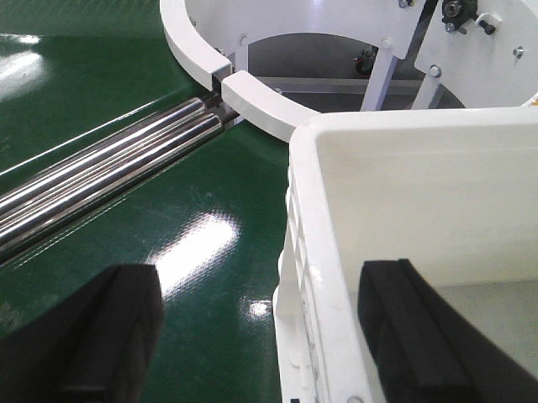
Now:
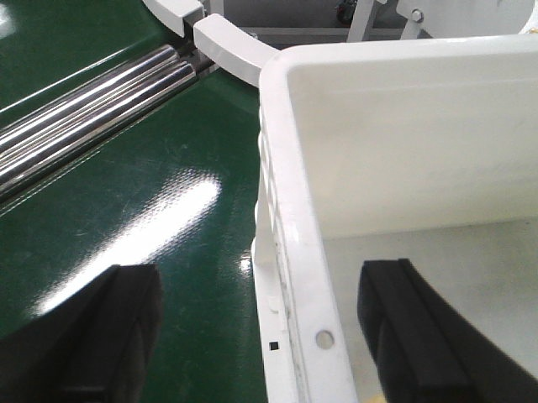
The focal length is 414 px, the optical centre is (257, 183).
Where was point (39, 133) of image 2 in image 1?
[71, 178]
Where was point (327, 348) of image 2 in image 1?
out of view
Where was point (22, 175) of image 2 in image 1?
[53, 219]
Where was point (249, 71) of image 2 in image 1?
[273, 124]
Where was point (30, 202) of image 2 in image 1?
[60, 245]
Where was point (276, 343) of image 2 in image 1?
[297, 400]
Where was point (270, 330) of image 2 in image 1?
[291, 386]
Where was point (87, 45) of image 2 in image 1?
[121, 97]
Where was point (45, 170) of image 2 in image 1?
[75, 215]
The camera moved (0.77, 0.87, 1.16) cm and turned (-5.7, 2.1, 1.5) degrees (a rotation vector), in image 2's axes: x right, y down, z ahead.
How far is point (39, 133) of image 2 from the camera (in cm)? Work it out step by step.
Same point in image 1: (71, 178)
Lens distortion: small
Corrected for the turn = (71, 178) rotated by (5.7, -2.1, -1.5) degrees = (51, 141)
Parallax in x = 51 − 39 = 12 px
Pixels from centre = 51 − 257 = -206 px
Depth = (focal length × move right − pixels from centre × move ahead) ÷ parallax = (414 × 0.77 − (-206) × 1.16) ÷ 12 = (318.78 − (-238.96)) ÷ 12 = 557.74 ÷ 12 = 46.5 cm
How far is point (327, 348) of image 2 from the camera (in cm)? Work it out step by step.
Same point in image 1: out of view, so can't triangulate
Depth by eye ≈ 14.2 cm
